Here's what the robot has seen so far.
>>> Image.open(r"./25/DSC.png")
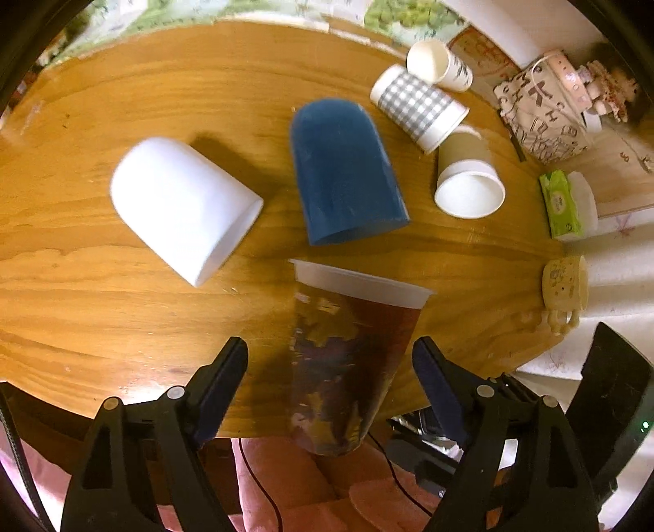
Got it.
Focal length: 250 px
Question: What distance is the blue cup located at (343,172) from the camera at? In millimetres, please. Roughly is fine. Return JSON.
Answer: {"estimate_mm": 143}

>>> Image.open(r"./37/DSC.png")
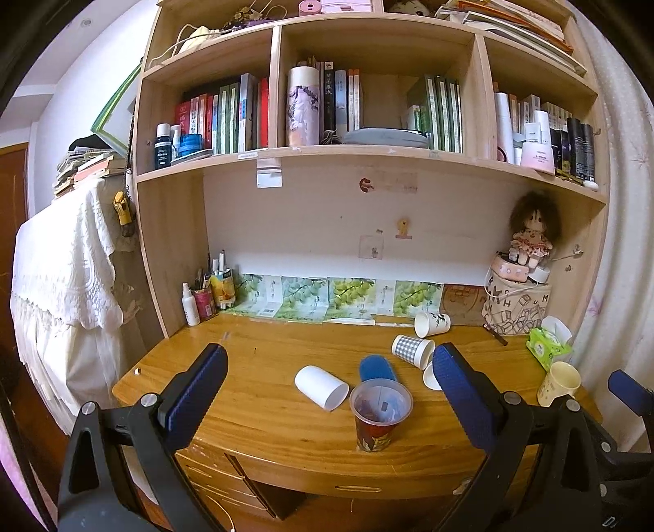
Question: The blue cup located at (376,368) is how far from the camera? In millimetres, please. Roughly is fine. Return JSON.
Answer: {"estimate_mm": 455}

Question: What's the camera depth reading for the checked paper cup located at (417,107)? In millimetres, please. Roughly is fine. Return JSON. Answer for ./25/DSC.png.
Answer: {"estimate_mm": 181}

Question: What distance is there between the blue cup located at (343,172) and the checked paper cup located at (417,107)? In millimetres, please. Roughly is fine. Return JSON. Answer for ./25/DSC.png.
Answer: {"estimate_mm": 122}

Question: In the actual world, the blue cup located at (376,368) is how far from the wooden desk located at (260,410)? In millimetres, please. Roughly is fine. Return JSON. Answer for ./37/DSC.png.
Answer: {"estimate_mm": 237}

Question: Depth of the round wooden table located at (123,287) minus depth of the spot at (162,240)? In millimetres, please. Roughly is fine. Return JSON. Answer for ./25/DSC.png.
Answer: {"estimate_mm": 25}

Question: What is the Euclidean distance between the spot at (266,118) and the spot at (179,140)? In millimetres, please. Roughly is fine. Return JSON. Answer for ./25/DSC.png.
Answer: {"estimate_mm": 78}

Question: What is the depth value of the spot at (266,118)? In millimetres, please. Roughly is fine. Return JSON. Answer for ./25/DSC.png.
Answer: {"estimate_mm": 184}

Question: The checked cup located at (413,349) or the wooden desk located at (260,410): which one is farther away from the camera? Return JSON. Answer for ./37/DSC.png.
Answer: {"estimate": "checked cup"}

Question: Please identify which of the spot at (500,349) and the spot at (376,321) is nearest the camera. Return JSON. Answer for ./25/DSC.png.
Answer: {"estimate": "spot at (376,321)"}

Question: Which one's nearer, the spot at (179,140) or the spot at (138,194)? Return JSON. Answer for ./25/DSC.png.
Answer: {"estimate": "spot at (138,194)"}

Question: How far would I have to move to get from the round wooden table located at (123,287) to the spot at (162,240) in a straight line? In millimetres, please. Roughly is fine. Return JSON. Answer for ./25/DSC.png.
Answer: {"estimate_mm": 71}

